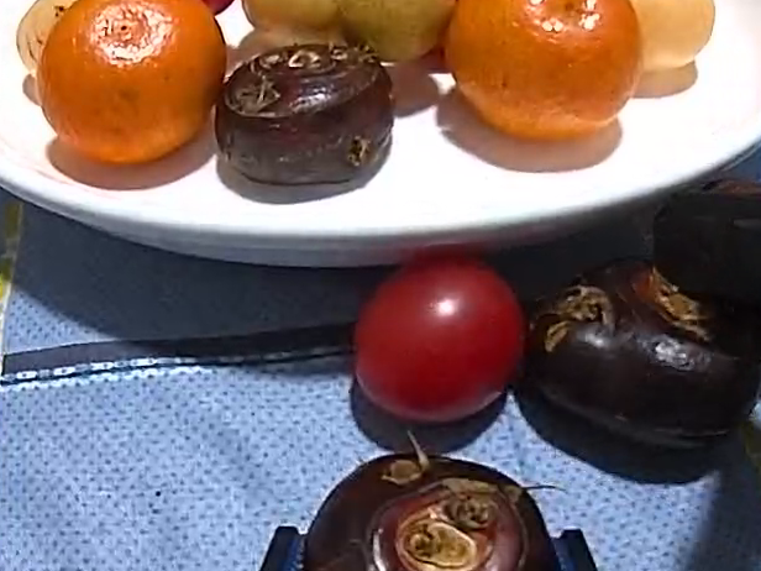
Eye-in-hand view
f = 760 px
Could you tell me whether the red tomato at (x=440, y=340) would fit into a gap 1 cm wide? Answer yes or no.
no
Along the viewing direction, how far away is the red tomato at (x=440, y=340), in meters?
0.128 m or so.
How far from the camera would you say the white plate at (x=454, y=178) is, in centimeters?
It's 17.4 cm away.
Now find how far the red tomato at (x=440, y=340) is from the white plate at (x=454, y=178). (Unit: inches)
The distance is about 2.4 in.
